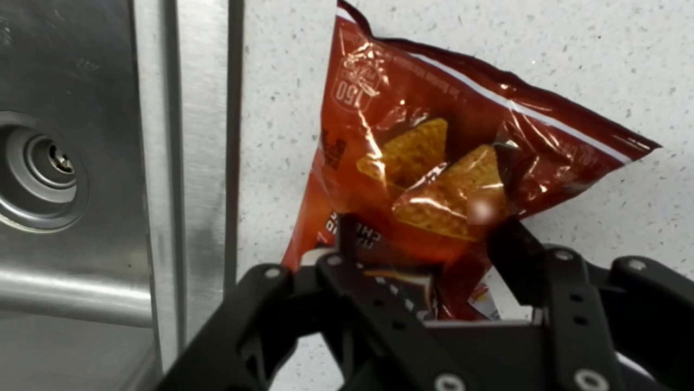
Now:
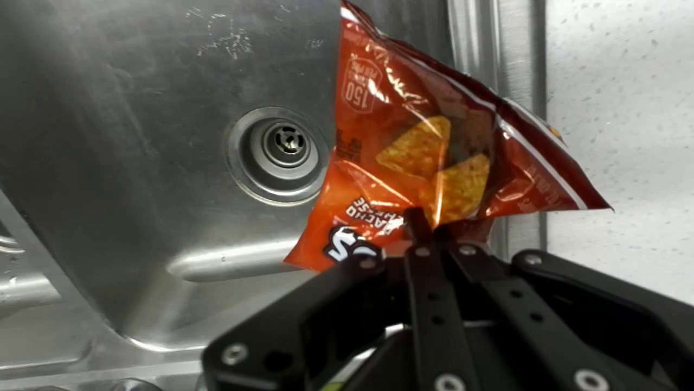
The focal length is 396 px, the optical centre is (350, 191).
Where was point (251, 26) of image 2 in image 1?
[16, 19]
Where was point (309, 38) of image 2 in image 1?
[83, 57]
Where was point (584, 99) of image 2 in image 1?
[277, 229]
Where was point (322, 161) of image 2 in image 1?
[81, 194]
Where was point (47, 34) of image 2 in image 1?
out of view
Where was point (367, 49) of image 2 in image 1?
moved
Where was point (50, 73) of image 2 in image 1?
out of view
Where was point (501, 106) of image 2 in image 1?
moved
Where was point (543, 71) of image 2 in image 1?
[233, 187]
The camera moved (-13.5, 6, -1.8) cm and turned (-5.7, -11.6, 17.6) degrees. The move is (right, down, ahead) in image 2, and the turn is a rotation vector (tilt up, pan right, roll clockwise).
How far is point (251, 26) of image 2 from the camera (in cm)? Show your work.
Same point in image 1: (16, 19)
Lens distortion: small
Corrected for the turn = (16, 19) rotated by (5.7, 11.6, -17.6) degrees = (90, 87)
Parallax in x = 90 − 251 = -161 px
Pixels from centre = 90 − 350 = -260 px
Depth = (focal length × move right − pixels from centre × move ahead) ÷ parallax = (396 × (-13.5) − (-260) × (-1.8)) ÷ (-161) = (-5346 − 468) ÷ (-161) = -5814 ÷ (-161) = 36.1 cm
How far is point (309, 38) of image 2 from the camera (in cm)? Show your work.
Same point in image 1: (83, 57)
Lens distortion: small
Corrected for the turn = (83, 57) rotated by (5.7, 11.6, -17.6) degrees = (151, 99)
Parallax in x = 151 − 309 = -158 px
Pixels from centre = 151 − 350 = -199 px
Depth = (focal length × move right − pixels from centre × move ahead) ÷ parallax = (396 × (-13.5) − (-199) × (-1.8)) ÷ (-158) = (-5346 − 358.2) ÷ (-158) = -5704.2 ÷ (-158) = 36.1 cm
